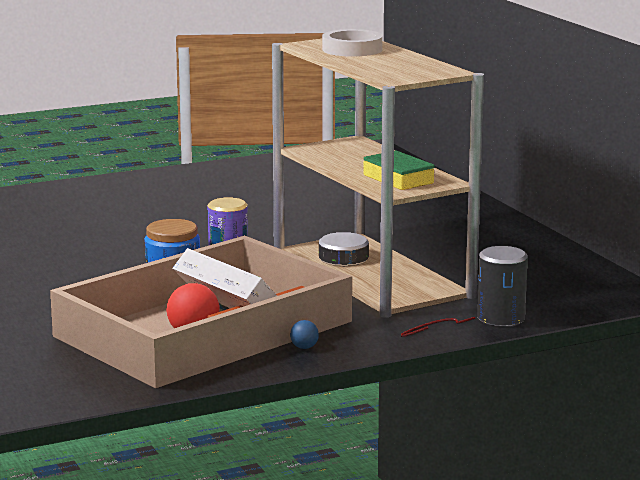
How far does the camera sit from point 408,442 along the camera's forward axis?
146.46 inches

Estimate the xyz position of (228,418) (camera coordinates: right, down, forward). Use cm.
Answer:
(-22.8, 44.4, 419.3)

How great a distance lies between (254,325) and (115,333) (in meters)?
0.205

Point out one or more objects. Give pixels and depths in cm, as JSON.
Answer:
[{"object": "can", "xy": [502, 286], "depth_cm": 257.3}, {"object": "sponge", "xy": [403, 170], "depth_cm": 263.1}]

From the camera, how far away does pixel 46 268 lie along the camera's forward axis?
9.347ft

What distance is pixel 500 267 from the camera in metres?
2.564

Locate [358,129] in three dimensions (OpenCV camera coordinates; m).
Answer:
(0.067, -0.192, 2.932)

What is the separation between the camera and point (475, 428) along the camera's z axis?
342.2cm

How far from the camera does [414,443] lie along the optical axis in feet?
12.116

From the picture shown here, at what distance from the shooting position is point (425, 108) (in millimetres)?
3430

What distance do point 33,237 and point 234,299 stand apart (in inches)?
23.52

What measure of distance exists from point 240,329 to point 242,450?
160.3cm

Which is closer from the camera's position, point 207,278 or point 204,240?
point 207,278

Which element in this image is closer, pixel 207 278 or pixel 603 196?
pixel 207 278

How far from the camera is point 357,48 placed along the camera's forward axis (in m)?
2.716

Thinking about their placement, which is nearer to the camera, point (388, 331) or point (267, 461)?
point (388, 331)

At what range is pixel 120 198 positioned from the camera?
126.72 inches

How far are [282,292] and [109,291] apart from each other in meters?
0.267
